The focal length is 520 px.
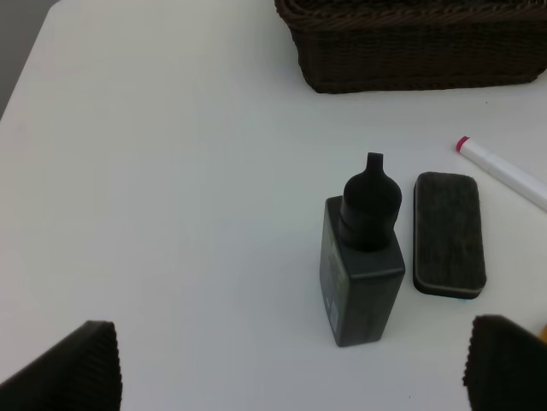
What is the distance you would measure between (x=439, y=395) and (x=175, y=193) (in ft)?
0.878

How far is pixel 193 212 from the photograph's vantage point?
0.454m

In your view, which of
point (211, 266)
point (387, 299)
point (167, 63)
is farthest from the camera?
point (167, 63)

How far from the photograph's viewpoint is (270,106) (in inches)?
20.77

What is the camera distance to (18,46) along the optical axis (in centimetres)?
71.9

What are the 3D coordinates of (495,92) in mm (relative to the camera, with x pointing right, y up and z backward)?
(225, 111, -530)

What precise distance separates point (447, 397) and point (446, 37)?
12.14 inches

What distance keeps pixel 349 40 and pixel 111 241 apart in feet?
0.899

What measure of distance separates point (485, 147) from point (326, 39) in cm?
17.2

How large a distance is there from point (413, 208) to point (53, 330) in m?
0.304

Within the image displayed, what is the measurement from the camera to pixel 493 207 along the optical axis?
44.8cm

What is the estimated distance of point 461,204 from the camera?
16.75 inches

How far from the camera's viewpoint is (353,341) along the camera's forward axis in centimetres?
37.1

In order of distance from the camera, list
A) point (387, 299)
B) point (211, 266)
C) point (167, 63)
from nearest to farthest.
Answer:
1. point (387, 299)
2. point (211, 266)
3. point (167, 63)

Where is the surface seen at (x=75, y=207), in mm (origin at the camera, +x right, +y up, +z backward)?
(-173, -4, -460)

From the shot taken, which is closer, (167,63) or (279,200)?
(279,200)

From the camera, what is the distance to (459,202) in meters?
0.426

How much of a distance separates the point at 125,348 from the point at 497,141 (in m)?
0.375

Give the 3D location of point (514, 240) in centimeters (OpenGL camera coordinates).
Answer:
(19.7, -3.0, -42.9)

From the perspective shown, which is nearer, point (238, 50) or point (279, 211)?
point (279, 211)

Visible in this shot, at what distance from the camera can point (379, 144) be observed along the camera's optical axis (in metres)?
0.494

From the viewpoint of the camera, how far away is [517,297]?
399 millimetres

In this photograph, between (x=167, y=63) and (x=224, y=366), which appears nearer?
(x=224, y=366)
